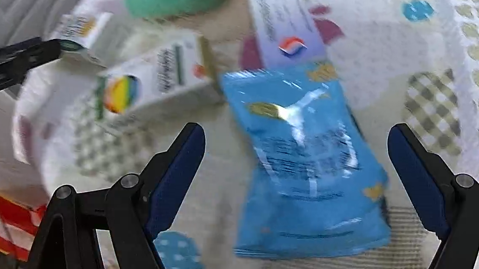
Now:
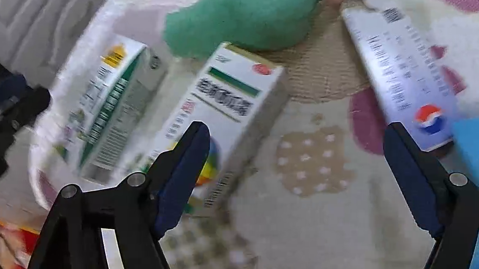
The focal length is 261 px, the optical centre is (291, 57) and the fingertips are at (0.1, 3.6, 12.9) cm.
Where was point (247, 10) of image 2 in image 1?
out of view
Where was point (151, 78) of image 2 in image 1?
[115, 37]
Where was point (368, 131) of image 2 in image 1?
[251, 62]
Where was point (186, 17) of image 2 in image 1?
out of view
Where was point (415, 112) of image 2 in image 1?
[279, 43]
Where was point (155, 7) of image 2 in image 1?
out of view
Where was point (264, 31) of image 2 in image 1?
out of view
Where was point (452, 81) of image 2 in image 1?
[332, 31]
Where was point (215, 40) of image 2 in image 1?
[158, 6]
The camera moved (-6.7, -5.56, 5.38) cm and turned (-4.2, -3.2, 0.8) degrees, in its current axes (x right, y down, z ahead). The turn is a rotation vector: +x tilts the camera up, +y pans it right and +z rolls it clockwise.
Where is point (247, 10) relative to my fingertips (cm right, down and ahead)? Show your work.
In image 1: out of view, so can't triangulate
Estimated depth ≈ 16.3 cm
Right of the camera = (x − centre x) × depth / focal length = (247 − 291) × 16.3 / 261 = -2.7 cm
Down from the camera = (y − centre y) × depth / focal length = (10 − 57) × 16.3 / 261 = -2.9 cm
From the fingertips = (right, down, depth) − fingertips = (-2.7, -2.9, 16.3) − (0.1, 3.6, 12.9) = (-2.8, -6.5, 3.4) cm
Between the fingers? no
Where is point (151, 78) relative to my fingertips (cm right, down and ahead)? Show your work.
In image 1: (115, 37)
Lens distortion: too large to triangulate
Estimated depth ≈ 19.0 cm
Right of the camera ≈ -11.5 cm
Down from the camera ≈ 1.7 cm
From the fingertips = (right, down, depth) − fingertips = (-11.5, 1.7, 19.0) − (0.1, 3.6, 12.9) = (-11.6, -1.9, 6.1) cm
Between the fingers? no
